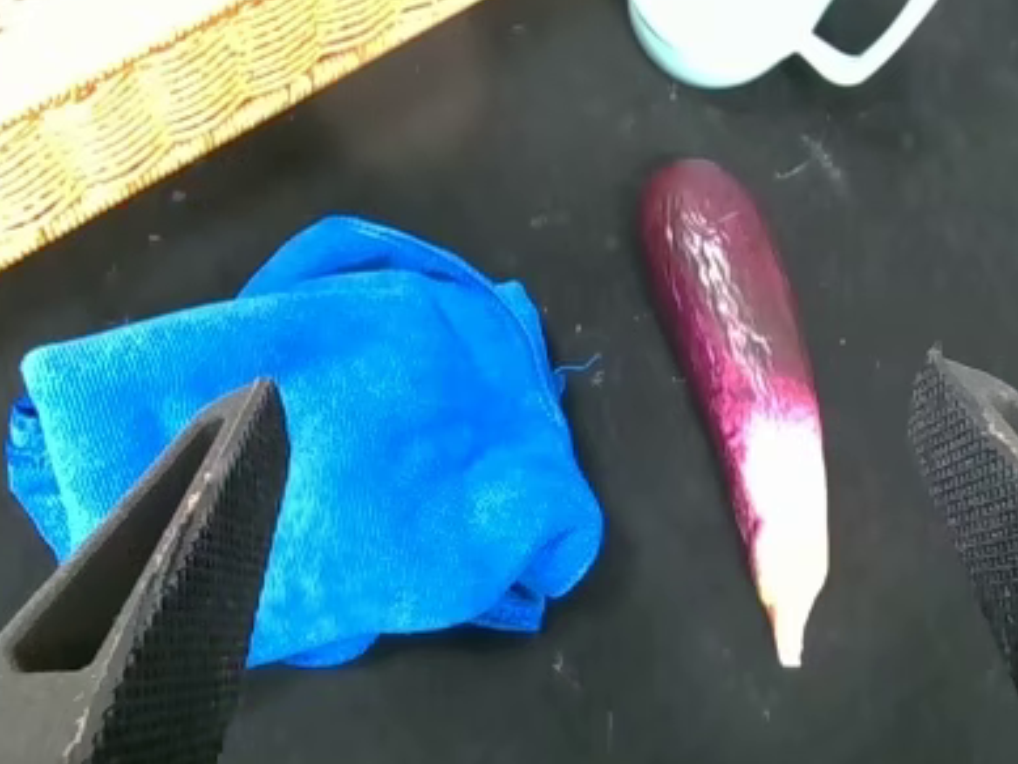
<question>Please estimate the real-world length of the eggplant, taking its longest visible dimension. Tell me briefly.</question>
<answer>Around 15.1 cm, longest side.</answer>
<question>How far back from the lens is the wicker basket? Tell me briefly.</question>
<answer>Roughly 23.2 cm from the viewpoint.</answer>
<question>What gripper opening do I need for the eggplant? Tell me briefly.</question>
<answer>It's about 3.4 cm across.</answer>
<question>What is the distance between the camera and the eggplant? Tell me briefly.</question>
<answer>I'd estimate 27.7 cm.</answer>
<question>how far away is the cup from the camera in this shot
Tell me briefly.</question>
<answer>I'd estimate 30.1 cm.</answer>
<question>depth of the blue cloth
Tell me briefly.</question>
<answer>Approximately 23.4 cm.</answer>
